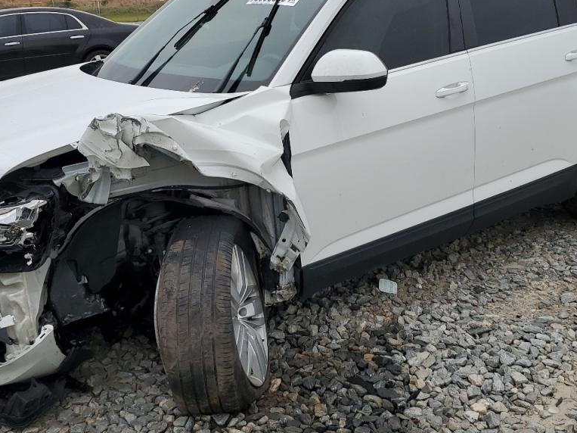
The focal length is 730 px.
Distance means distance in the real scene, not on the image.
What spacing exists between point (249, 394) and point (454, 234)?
151cm

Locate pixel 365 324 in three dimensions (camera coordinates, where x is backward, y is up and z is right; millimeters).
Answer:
(-3824, -555, 400)

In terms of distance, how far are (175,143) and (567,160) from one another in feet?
8.74

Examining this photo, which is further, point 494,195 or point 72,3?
point 72,3

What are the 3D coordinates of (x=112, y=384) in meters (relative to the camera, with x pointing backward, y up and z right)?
(-3.38, -0.76, -0.80)

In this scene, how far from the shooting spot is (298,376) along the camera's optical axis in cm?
340

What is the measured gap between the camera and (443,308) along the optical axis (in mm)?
3969

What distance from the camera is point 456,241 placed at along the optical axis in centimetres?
478

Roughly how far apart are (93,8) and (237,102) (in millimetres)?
52334

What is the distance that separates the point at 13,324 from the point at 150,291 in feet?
2.33

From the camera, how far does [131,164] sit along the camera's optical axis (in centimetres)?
271

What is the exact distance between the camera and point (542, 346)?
11.7 feet

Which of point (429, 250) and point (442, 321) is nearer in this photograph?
point (442, 321)

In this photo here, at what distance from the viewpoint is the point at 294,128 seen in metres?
3.12

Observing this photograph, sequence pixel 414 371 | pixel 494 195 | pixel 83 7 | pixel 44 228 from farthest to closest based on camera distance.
pixel 83 7 > pixel 494 195 > pixel 414 371 > pixel 44 228

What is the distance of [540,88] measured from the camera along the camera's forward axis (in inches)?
161

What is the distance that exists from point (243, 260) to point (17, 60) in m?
10.2

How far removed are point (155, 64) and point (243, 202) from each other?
1031 millimetres

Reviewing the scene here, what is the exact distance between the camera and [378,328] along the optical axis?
3782 millimetres

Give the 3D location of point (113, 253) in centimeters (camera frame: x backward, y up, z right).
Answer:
(-305, -15, -73)

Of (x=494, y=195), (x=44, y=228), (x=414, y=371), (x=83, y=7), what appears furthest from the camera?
(x=83, y=7)

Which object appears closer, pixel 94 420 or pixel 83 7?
pixel 94 420

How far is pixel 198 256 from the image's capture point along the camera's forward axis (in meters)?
2.88
